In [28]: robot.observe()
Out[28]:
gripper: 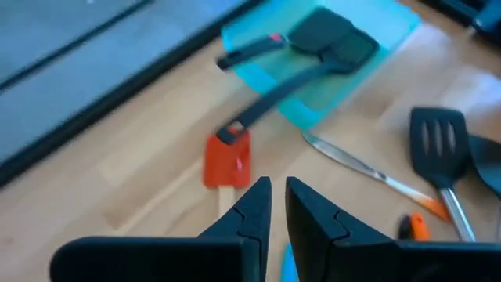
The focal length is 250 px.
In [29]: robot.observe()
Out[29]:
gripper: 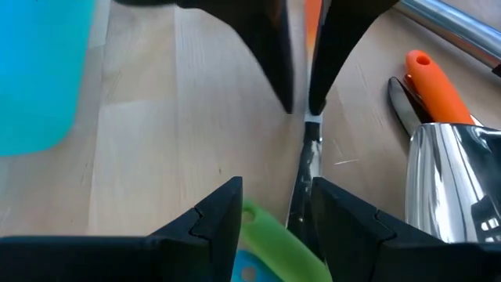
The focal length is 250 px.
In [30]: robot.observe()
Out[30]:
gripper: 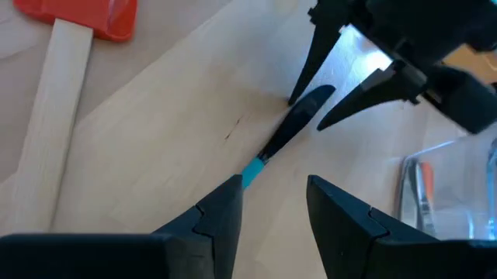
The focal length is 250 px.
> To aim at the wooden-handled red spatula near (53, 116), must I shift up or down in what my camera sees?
Go up.
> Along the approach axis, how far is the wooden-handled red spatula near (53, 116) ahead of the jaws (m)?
Close to 0.036 m.
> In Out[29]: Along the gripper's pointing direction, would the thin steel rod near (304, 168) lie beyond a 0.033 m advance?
nope
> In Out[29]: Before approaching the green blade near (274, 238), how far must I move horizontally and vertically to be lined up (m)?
Shift 0.001 m left and 0.021 m down.
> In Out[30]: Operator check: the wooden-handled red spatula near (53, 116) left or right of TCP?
I'm going with left.
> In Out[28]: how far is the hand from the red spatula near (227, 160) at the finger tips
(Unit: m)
Close to 0.234 m.
